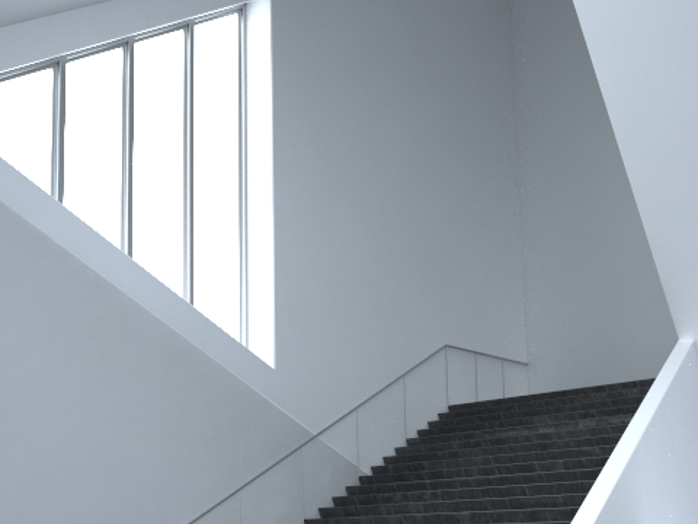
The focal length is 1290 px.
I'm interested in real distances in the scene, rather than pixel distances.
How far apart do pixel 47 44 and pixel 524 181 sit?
13185mm

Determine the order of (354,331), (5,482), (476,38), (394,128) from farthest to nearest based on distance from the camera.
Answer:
(476,38) > (394,128) > (354,331) > (5,482)

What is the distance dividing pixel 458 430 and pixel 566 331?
4.97 metres

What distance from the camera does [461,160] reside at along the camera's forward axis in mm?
24924

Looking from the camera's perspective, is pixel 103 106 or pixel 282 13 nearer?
pixel 103 106

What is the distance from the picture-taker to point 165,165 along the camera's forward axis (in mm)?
18482

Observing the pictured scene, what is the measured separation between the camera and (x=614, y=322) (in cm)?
2461

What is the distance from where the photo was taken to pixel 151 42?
61.1ft

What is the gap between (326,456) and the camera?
19.8 metres

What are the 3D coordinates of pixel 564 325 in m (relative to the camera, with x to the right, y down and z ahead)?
(4.28, 1.26, 25.55)

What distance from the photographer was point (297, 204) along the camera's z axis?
790 inches

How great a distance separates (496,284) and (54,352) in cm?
1200

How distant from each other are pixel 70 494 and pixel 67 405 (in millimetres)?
1055

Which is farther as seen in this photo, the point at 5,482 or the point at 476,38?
the point at 476,38

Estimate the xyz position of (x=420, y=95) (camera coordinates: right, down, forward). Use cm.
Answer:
(133, -307, 2391)

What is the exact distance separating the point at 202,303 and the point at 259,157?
255 cm

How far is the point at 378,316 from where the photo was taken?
70.9 ft

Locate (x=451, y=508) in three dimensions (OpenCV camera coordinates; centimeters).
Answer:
(139, 333, 1732)

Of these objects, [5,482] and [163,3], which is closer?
[5,482]

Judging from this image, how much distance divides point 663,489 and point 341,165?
8829 mm

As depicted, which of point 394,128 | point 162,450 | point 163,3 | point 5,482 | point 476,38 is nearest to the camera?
point 5,482

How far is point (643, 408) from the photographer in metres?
14.6

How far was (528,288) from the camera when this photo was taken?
86.7 feet
